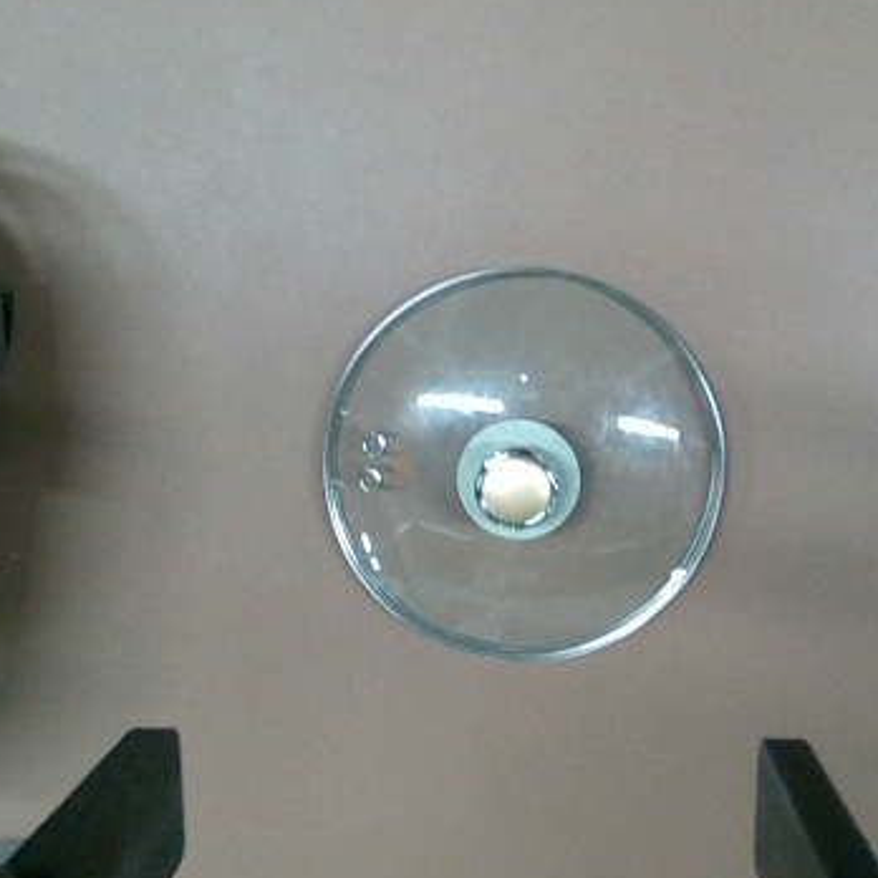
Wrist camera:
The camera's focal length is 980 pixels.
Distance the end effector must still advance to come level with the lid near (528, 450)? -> 38.6 cm.
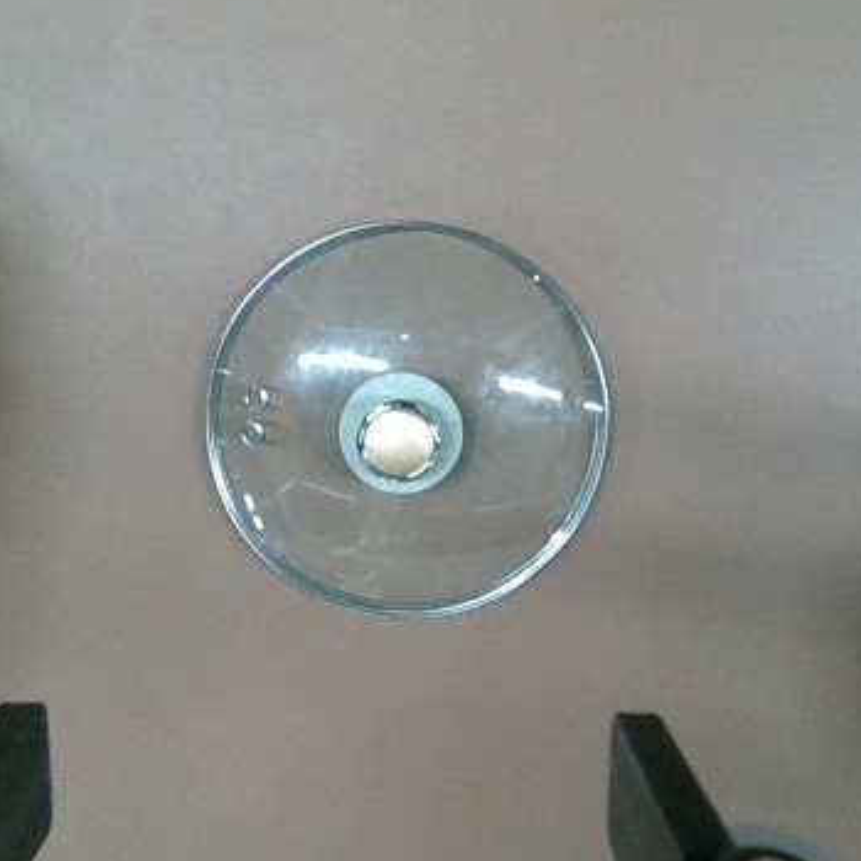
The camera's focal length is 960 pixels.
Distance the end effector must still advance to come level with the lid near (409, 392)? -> 37.6 cm.
